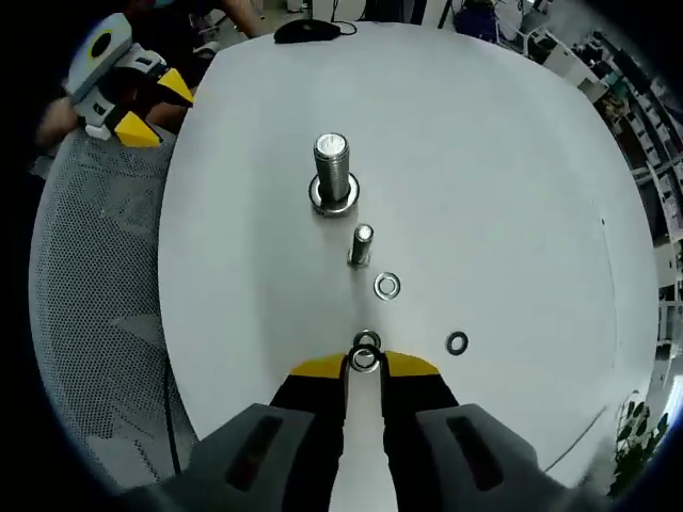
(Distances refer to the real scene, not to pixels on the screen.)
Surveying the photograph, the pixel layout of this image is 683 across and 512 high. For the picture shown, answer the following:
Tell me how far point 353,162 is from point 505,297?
177mm

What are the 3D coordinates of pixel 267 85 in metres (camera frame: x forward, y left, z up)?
(0.206, 0.109, 0.210)

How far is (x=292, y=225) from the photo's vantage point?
0.168 m

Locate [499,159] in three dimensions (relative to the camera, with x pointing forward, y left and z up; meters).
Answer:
(0.194, -0.159, 0.104)

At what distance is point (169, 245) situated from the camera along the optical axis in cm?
16.1

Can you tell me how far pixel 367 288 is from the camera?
0.527 ft

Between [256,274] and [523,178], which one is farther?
[523,178]

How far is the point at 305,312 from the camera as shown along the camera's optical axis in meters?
0.156

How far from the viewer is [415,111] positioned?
0.200 meters

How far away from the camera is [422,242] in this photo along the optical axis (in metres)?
0.169

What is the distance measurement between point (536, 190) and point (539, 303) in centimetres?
12.8

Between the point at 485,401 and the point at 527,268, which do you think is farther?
the point at 527,268

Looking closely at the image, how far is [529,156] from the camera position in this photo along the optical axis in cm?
20.0

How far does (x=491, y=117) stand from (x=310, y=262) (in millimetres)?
280

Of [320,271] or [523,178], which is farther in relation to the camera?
[523,178]

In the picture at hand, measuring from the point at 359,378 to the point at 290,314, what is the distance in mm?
69

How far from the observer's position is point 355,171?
7.09 inches

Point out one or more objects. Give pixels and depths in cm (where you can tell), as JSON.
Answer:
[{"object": "white table", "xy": [512, 161], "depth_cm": 19.5}, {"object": "small washer", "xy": [365, 356]}, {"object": "thick bolt", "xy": [333, 166], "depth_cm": 11.5}, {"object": "dark computer mouse", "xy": [306, 31]}, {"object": "thin threaded stud", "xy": [361, 244], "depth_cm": 11.2}]
